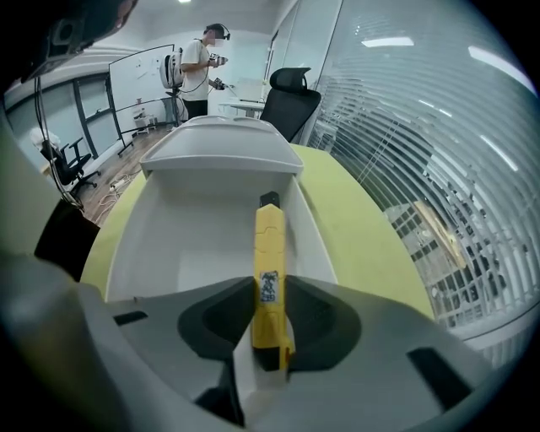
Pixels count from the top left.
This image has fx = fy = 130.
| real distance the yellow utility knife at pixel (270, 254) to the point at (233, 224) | 3 inches |
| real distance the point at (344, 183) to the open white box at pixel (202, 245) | 15 inches |
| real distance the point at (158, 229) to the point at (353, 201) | 15 inches |
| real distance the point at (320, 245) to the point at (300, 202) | 2 inches |
